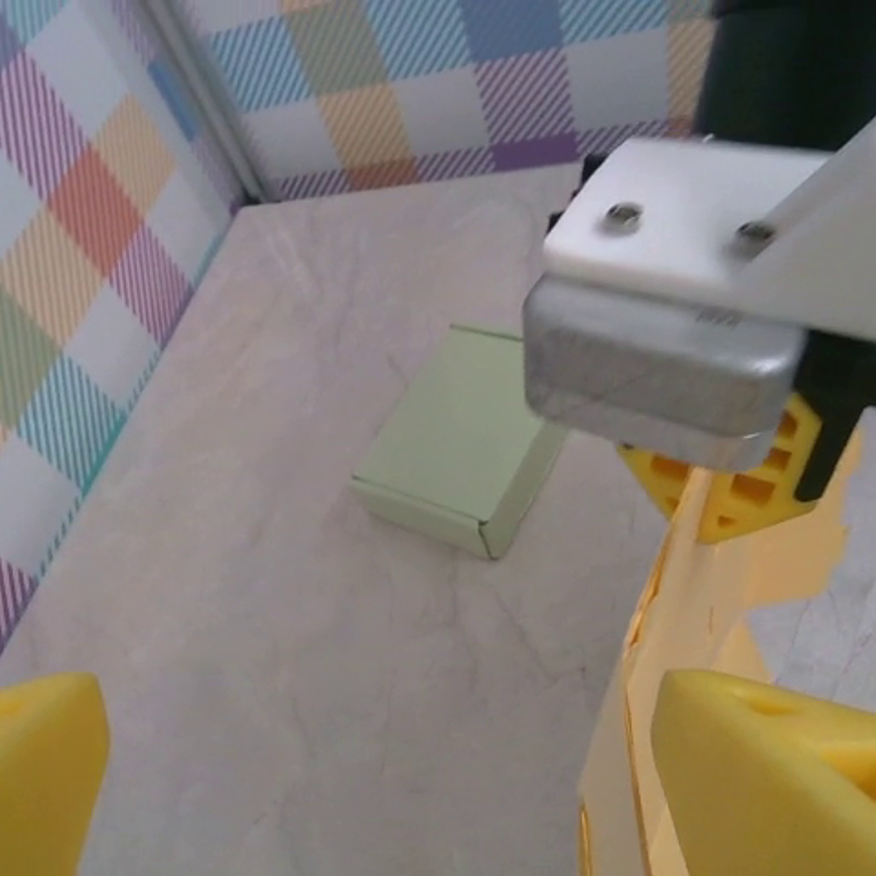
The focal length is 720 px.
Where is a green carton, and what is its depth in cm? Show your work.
Position in the image: (460, 438)
Edge pixels: (400, 400), (544, 481)
Apparent size = sqrt((544 - 400)^2 + (481 - 400)^2) = 165 px
Actual size ≈ 11.4 cm
Distance = focal length * actual size / apparent size = 720 * 11.4 / 165 = 49.7 cm
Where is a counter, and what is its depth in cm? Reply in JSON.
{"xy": [274, 639], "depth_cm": 47.2}
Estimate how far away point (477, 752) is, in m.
0.389
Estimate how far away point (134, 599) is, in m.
0.530
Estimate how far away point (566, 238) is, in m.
0.116
